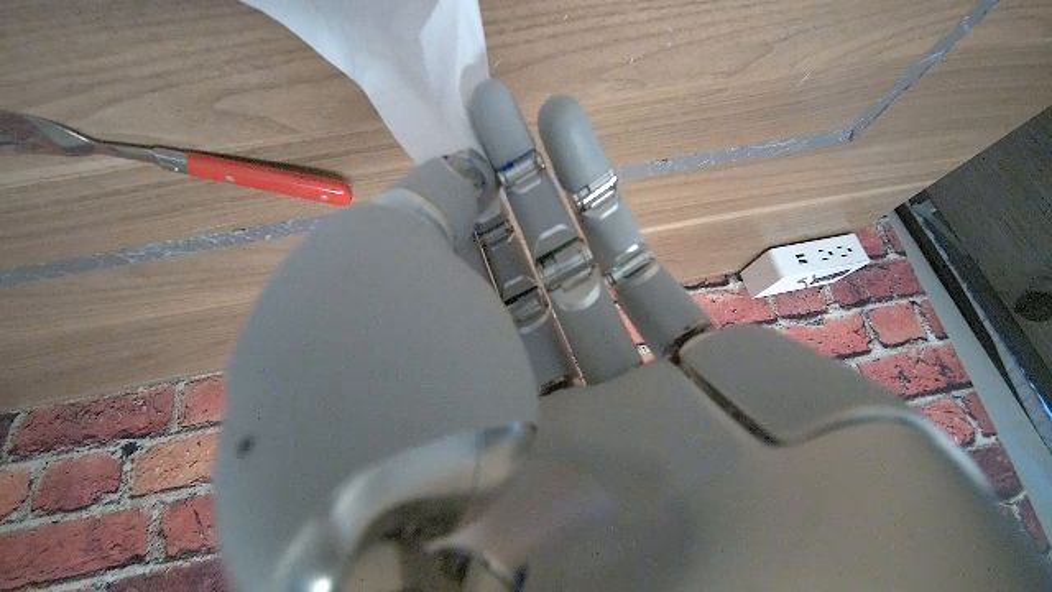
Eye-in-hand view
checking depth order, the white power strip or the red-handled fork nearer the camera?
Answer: the red-handled fork
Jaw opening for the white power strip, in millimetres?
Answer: about 66 millimetres
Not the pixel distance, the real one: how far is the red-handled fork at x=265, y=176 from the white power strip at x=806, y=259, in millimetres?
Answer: about 645 millimetres
